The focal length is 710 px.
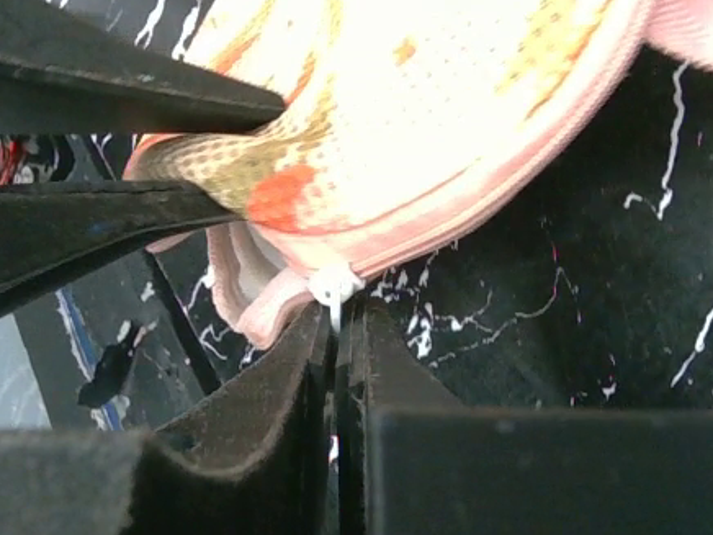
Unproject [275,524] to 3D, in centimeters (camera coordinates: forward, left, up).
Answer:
(6.6, 0.7, -2.3)

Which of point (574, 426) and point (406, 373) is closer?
point (574, 426)

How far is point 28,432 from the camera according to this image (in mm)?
34

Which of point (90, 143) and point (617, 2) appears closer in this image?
point (617, 2)

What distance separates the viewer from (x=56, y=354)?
0.388m

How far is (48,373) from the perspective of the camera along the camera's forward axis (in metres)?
0.393

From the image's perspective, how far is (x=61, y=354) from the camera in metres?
0.384

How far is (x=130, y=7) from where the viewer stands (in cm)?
35.9

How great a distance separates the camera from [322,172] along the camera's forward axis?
0.410 feet

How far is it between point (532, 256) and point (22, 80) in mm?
129

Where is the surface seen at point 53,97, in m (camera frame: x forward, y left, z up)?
(0.118, 0.051, 0.028)

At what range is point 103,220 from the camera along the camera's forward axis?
118 mm

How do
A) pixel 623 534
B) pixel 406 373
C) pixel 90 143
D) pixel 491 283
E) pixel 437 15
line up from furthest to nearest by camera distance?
pixel 90 143 → pixel 491 283 → pixel 437 15 → pixel 406 373 → pixel 623 534

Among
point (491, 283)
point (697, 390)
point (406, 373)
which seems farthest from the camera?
point (491, 283)

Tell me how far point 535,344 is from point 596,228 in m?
0.034

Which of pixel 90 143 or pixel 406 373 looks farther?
pixel 90 143

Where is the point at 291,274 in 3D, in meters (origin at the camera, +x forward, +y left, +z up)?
(0.133, 0.012, -0.001)

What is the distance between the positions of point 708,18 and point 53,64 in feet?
0.440

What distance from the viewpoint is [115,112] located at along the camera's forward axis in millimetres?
129

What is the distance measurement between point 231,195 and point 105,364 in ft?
0.723

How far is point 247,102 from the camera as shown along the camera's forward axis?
137 millimetres

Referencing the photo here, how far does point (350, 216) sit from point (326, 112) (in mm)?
21

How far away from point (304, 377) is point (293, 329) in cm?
2.2
